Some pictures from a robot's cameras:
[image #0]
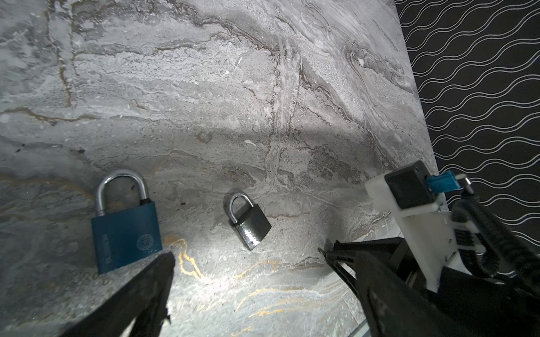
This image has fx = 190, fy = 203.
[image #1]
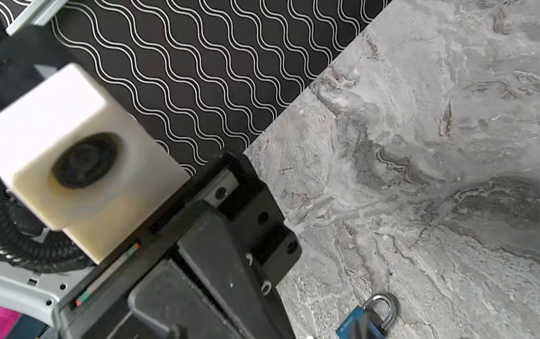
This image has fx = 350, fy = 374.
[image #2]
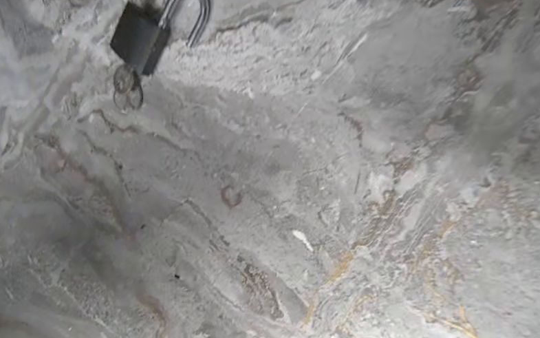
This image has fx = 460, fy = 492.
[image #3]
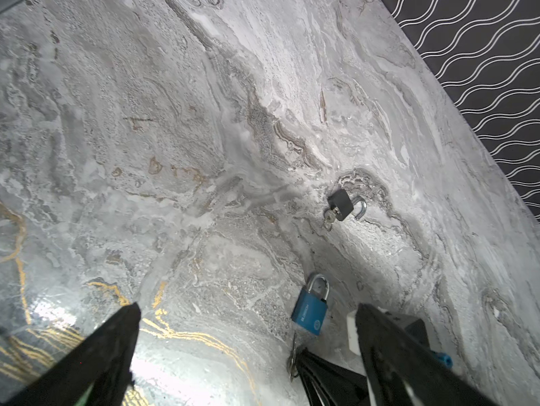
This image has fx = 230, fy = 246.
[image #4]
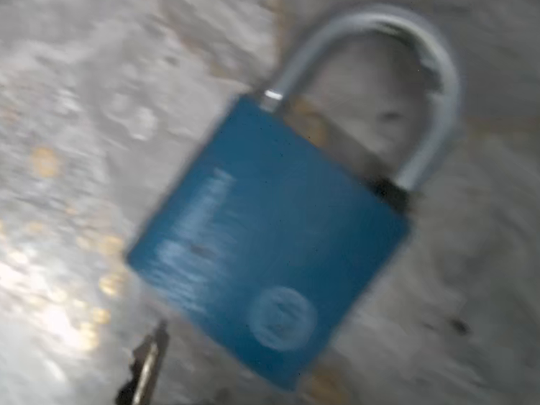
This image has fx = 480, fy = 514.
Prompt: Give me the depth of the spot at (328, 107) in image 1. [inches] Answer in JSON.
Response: {"estimate_in": 23.8}

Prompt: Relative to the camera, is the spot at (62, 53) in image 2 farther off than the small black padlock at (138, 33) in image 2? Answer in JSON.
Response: {"estimate": true}

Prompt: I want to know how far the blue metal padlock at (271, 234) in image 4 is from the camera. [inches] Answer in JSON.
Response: {"estimate_in": 3.2}

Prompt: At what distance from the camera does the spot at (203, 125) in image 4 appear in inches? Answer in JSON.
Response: {"estimate_in": 3.7}

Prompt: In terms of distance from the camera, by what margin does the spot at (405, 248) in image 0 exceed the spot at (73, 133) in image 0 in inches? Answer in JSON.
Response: {"estimate_in": 2.0}

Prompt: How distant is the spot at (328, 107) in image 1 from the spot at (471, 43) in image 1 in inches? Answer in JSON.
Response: {"estimate_in": 9.0}

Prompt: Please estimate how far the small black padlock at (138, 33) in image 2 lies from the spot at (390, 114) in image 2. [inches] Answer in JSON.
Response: {"estimate_in": 6.3}

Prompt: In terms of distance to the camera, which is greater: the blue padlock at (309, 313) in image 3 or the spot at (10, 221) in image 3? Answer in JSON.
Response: {"estimate": "blue padlock at (309, 313) in image 3"}

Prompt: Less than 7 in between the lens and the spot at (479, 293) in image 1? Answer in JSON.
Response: {"estimate": false}

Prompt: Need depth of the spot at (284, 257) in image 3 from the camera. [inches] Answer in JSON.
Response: {"estimate_in": 11.0}

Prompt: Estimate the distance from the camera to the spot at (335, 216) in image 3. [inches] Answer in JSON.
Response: {"estimate_in": 12.7}

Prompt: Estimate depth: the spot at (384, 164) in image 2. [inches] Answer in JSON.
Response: {"estimate_in": 8.7}

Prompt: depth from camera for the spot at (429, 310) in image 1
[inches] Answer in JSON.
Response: {"estimate_in": 13.4}

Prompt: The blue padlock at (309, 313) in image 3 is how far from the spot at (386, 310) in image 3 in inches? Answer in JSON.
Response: {"estimate_in": 5.9}

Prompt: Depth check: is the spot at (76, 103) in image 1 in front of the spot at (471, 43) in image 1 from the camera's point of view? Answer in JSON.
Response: {"estimate": true}

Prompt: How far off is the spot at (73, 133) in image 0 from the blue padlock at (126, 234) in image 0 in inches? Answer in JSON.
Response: {"estimate_in": 3.1}

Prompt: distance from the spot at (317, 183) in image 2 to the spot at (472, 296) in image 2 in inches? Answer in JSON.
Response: {"estimate_in": 3.6}

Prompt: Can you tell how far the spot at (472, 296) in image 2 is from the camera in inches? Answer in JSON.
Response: {"estimate_in": 7.6}

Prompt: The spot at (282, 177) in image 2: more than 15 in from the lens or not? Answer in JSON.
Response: {"estimate": false}

